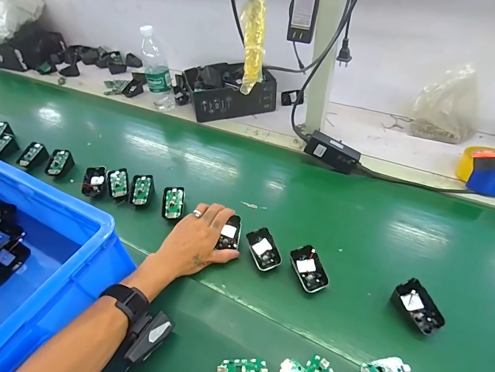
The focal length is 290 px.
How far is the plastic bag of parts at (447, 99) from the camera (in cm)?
69.7
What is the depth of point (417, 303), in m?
0.397
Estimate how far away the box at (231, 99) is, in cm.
88.0
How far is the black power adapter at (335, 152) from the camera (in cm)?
64.6
